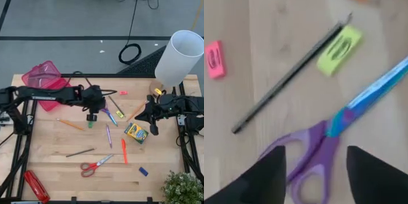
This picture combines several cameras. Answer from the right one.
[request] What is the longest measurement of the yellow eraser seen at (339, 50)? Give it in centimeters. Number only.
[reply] 5.2
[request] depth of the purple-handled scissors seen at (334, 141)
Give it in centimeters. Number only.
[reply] 21.3
